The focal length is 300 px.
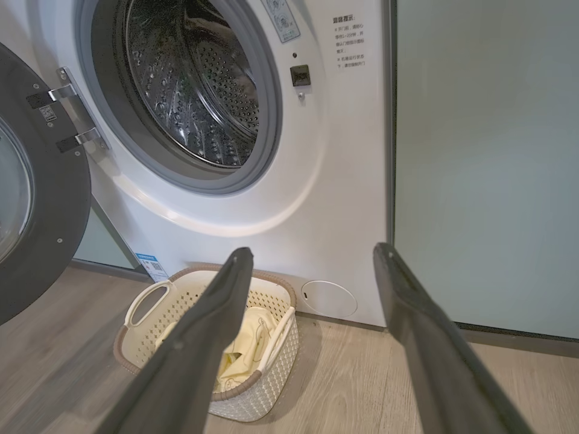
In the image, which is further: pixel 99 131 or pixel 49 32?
pixel 99 131

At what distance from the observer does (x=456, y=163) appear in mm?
320

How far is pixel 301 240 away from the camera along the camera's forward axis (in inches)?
19.18

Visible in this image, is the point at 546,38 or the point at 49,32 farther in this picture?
the point at 49,32

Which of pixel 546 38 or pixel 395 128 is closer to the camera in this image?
pixel 546 38

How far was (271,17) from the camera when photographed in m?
0.316

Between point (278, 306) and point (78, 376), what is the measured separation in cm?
48.8

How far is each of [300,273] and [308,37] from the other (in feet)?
1.229

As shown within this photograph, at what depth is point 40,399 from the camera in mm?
638

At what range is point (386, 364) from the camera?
52.5 cm

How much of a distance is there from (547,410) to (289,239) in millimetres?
493

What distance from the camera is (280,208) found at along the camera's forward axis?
479mm

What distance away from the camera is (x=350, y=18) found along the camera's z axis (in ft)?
0.898

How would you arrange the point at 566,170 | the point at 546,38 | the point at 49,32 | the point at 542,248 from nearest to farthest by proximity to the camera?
the point at 546,38
the point at 566,170
the point at 542,248
the point at 49,32

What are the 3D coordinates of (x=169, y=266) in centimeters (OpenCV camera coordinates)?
(-28.1, 11.5, 71.2)

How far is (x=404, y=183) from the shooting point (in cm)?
35.8

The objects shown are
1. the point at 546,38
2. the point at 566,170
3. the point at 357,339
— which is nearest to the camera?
the point at 546,38

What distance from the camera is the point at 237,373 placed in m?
0.480

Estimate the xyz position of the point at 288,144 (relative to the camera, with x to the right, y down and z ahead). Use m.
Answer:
(-0.002, -0.098, 0.406)

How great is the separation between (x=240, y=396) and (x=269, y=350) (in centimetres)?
6.7

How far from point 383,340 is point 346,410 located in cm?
14.8

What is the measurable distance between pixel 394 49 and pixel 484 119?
115mm

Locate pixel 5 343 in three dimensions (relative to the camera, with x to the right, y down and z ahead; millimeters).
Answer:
(-764, 341, 809)
